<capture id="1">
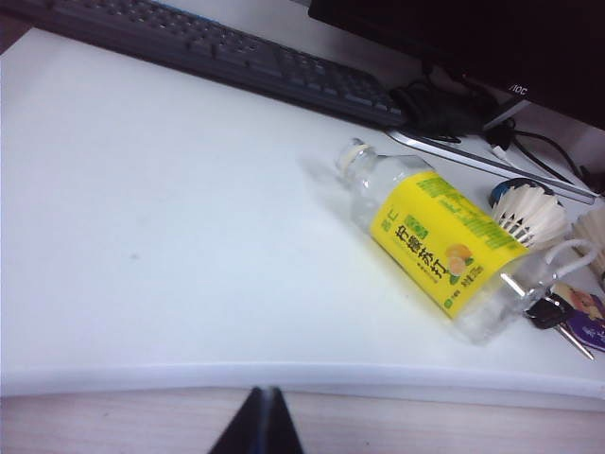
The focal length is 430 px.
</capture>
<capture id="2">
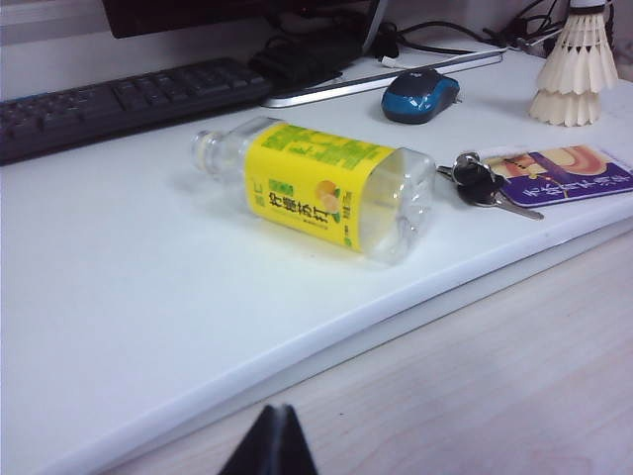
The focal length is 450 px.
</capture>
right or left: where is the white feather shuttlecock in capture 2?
right
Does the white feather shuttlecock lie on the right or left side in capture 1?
right
